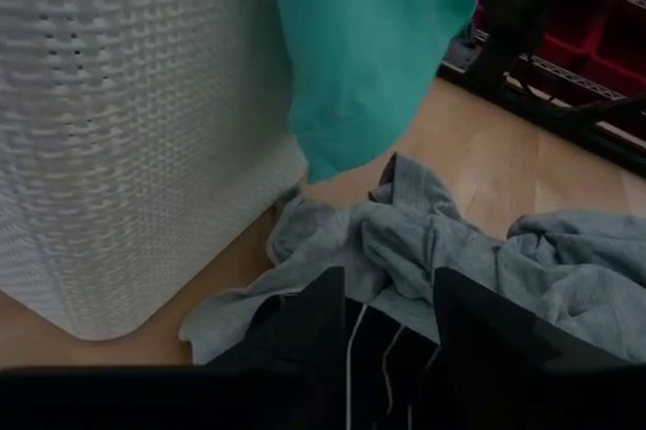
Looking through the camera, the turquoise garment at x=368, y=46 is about 13.6cm away.
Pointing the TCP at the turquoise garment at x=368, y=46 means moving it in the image up.
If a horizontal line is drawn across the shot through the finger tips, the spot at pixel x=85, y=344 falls below it.
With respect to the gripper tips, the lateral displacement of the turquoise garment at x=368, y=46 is 0.6cm left.
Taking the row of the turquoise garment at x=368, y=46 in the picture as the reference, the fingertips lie below it.
